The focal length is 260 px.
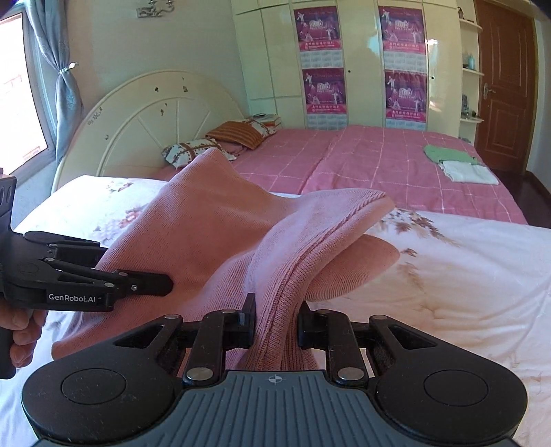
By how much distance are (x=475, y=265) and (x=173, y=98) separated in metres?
1.787

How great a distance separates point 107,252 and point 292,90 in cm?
241.5

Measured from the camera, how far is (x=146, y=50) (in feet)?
3.742

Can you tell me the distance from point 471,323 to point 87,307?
13.95 inches

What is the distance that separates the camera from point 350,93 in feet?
6.456

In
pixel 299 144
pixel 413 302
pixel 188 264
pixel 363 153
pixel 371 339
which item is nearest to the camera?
pixel 371 339

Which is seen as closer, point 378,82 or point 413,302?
point 413,302

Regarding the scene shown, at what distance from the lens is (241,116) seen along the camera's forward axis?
222.0cm

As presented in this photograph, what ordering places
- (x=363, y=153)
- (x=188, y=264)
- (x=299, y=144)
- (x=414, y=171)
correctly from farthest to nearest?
(x=299, y=144), (x=363, y=153), (x=414, y=171), (x=188, y=264)

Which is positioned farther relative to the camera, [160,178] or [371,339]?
[160,178]

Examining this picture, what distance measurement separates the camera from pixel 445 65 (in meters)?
1.449

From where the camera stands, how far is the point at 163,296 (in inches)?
7.25

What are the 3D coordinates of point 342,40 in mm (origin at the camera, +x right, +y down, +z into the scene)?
(564, -1703, 1678)

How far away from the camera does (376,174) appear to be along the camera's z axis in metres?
1.035

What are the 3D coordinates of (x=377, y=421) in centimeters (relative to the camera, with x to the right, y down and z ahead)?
(2.2, 3.9, 4.2)

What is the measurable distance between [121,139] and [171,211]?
1.319 meters

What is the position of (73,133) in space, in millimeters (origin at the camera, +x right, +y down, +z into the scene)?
(-962, -497, 859)

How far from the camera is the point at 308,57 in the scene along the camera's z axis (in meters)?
1.882

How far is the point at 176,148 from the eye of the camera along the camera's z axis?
4.575 ft

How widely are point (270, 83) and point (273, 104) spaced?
0.220m

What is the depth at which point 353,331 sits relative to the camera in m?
0.081

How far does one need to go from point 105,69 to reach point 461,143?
222.6cm

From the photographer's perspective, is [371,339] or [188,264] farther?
[188,264]
